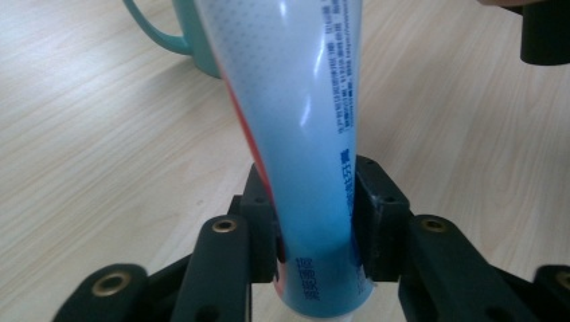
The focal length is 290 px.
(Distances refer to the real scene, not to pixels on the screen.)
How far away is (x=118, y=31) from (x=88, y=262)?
0.207 m

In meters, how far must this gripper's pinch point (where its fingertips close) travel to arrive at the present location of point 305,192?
0.040

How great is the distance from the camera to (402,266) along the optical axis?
7.6cm

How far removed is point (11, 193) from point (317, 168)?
0.649 feet

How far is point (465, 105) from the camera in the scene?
251 millimetres

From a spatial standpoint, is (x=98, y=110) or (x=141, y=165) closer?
(x=141, y=165)

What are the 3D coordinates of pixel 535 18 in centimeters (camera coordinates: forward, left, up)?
(14.0, -12.1, 6.9)

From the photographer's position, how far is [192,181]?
0.614 ft

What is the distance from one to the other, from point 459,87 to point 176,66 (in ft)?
0.820

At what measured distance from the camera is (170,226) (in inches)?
6.72

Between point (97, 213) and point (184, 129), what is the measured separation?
0.077 meters

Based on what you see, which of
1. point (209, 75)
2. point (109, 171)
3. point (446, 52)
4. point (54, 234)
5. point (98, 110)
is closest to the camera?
point (54, 234)

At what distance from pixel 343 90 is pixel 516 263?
0.613ft

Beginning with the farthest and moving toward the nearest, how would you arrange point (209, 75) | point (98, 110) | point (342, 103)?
point (209, 75), point (98, 110), point (342, 103)

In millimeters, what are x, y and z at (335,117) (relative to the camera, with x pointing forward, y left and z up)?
(69, -12, 10)

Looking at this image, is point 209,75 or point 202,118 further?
point 209,75

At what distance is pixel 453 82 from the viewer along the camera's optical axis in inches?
10.48

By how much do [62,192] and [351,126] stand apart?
7.25 inches

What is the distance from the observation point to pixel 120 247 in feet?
0.529

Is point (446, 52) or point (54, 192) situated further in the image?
point (446, 52)

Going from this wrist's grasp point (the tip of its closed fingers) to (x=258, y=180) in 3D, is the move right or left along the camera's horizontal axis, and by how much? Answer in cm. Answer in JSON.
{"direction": "left", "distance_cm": 1.8}

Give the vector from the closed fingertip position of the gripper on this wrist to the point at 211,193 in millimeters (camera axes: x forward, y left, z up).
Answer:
(71, 56, -13)

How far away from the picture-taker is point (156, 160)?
0.193 meters

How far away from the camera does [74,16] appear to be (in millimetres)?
266

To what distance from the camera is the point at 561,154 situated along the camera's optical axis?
230 millimetres

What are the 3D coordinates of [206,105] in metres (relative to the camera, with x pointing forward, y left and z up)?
(0.223, 0.060, 0.043)

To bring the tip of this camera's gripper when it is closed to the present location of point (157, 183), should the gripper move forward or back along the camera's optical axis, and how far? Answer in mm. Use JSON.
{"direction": "forward", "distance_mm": 71}
